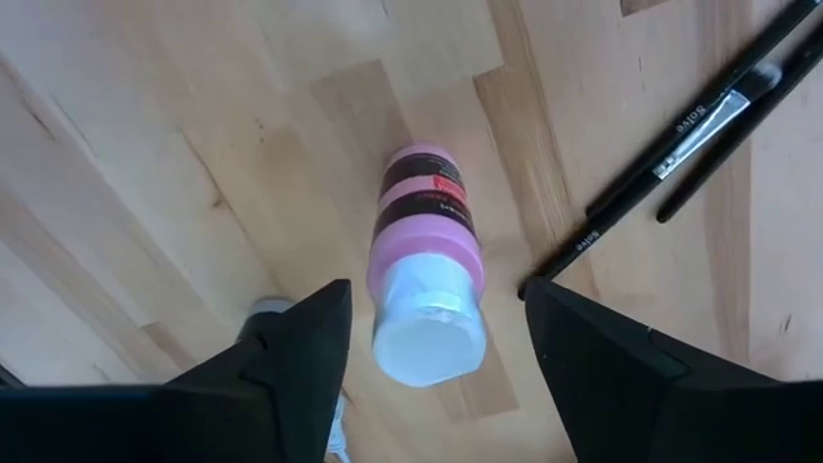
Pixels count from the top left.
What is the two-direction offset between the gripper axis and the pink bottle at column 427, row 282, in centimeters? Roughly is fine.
1 cm left and 1 cm up should do it.

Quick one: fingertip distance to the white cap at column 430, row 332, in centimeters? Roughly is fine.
The white cap at column 430, row 332 is 2 cm away.

